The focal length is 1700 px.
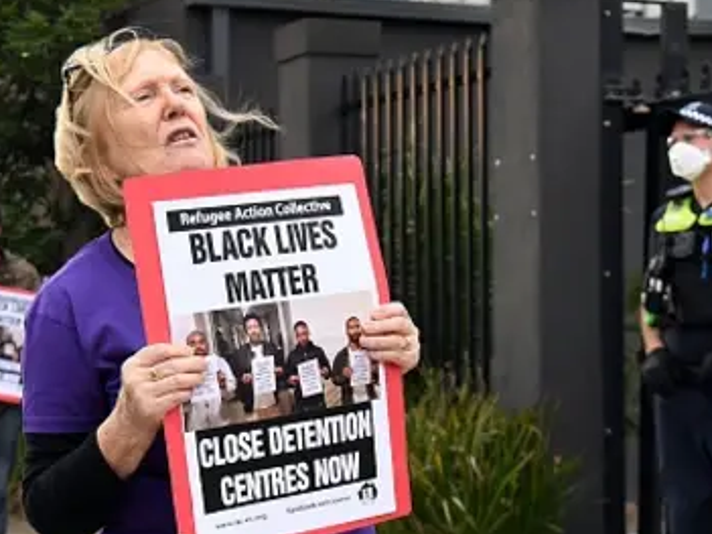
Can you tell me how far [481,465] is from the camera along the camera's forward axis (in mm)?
7507

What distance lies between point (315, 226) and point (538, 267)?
16.4 ft

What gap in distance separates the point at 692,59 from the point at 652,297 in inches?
277

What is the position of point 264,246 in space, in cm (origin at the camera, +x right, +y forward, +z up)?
(-15, 281, 3)

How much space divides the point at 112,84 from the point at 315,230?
1.39 feet

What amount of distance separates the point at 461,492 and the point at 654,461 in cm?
89

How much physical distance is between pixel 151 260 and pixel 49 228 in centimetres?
1098

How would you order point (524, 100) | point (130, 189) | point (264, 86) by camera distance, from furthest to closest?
point (264, 86)
point (524, 100)
point (130, 189)

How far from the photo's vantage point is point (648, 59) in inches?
508

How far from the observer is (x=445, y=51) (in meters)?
8.72

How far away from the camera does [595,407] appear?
26.0ft

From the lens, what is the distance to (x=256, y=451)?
109 inches

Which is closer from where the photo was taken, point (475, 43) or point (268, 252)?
point (268, 252)

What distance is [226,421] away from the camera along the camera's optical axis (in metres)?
2.71

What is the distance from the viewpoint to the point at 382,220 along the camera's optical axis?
949 centimetres

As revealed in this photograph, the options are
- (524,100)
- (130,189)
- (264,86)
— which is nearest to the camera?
(130,189)

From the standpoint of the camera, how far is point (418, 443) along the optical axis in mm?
7678

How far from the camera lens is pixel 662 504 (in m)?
7.50

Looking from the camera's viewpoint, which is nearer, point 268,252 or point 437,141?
point 268,252

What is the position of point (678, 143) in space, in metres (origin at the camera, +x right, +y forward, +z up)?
(1.16, 6.19, 0.44)

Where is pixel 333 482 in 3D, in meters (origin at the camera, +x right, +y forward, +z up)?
(-0.04, 2.87, -0.36)

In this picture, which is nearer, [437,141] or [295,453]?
[295,453]

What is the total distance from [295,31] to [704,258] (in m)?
4.09
